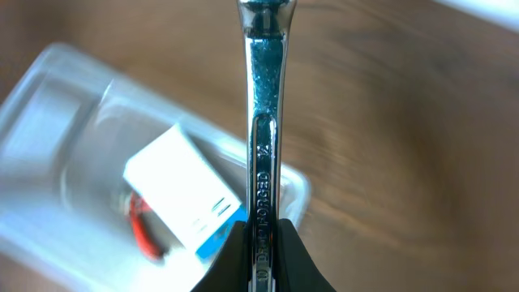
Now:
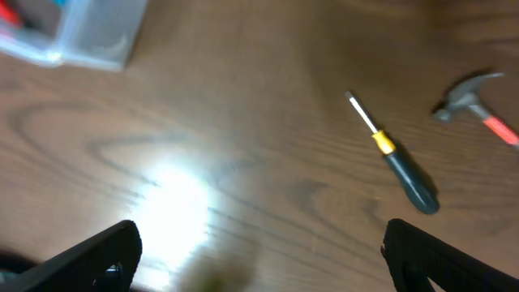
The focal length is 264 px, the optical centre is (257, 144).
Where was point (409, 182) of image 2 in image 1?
out of view
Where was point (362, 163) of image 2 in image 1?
out of view
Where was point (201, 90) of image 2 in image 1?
out of view
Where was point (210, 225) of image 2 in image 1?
out of view
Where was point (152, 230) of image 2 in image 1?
out of view
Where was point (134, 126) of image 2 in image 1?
out of view
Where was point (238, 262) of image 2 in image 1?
out of view
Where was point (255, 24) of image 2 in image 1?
[345, 270]
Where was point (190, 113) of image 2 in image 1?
out of view
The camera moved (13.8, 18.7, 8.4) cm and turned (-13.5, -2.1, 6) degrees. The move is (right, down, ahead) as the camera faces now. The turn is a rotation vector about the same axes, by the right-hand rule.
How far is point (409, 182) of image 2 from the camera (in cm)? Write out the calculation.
Same point in image 1: out of view, so can't triangulate
Depth by eye ≈ 26.0 cm
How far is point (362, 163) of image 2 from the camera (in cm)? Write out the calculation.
Same point in image 1: out of view, so can't triangulate
Depth by eye ≈ 27.6 cm
